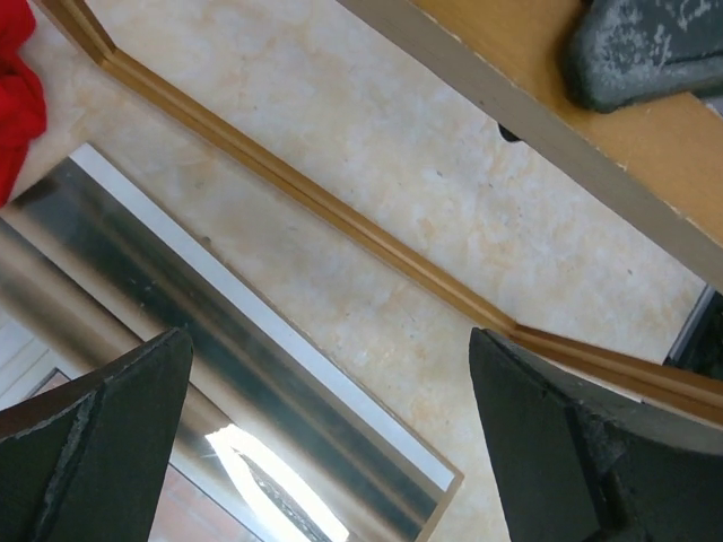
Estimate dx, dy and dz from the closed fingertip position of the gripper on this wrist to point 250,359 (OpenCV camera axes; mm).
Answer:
(-75, 48, 218)

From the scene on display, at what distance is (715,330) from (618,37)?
0.573 m

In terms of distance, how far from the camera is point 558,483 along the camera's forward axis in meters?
0.094

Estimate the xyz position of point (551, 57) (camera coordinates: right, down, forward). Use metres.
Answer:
(0.034, -0.039, 0.090)

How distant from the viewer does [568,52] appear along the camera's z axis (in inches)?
3.53

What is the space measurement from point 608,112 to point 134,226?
340 millimetres

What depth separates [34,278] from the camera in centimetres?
32.2

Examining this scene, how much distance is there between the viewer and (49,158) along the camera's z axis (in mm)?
345

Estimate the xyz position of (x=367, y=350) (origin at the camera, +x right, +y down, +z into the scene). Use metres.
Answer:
(0.004, 0.066, 0.408)

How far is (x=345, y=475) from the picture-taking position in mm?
376

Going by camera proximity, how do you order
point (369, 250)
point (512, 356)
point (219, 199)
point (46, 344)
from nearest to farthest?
1. point (512, 356)
2. point (46, 344)
3. point (219, 199)
4. point (369, 250)

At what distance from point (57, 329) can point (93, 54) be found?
0.212 meters

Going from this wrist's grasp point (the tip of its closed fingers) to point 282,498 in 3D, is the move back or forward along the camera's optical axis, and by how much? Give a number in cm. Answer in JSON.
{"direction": "forward", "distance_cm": 20.7}

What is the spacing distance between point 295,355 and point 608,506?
0.318 m

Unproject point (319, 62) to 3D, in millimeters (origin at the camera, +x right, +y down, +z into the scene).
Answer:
(-40, -192, 447)

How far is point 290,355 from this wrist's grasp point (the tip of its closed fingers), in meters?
0.239

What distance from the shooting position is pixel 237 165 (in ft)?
1.307

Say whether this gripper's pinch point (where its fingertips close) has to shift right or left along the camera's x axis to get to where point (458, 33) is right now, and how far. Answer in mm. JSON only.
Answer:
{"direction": "right", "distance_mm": 27}

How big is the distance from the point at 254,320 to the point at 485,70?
31.4cm

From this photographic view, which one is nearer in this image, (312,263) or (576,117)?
(576,117)

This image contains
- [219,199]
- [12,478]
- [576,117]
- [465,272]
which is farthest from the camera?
[465,272]

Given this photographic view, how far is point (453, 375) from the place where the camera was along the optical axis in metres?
0.432

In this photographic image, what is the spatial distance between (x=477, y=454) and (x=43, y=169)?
1.360 ft

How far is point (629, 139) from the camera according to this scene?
0.310 feet

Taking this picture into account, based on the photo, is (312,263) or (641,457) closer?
(641,457)

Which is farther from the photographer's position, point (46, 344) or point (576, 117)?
point (46, 344)

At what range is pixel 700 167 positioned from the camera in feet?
0.326
